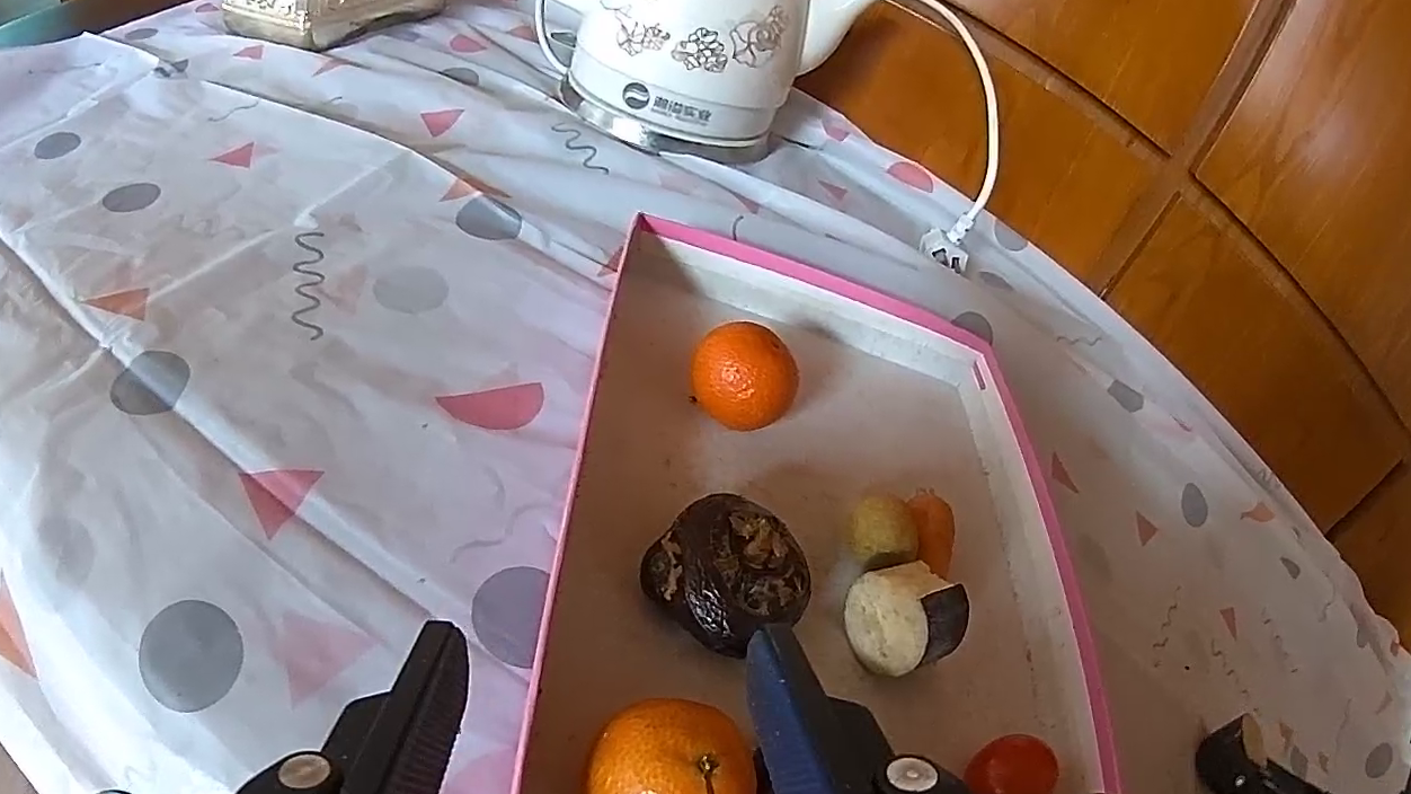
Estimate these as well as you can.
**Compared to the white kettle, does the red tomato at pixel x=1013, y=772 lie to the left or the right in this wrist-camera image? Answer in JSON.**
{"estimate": "right"}

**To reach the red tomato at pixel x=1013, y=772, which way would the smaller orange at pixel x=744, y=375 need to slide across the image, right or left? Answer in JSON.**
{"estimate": "right"}

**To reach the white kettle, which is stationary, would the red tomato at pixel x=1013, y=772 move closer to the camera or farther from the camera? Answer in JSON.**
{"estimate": "farther"}

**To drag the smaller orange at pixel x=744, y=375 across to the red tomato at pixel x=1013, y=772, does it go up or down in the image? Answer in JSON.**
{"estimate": "down"}

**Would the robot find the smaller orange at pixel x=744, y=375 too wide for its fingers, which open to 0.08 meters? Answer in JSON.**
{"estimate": false}

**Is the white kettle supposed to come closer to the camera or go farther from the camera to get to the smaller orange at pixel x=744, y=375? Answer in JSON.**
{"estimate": "closer"}

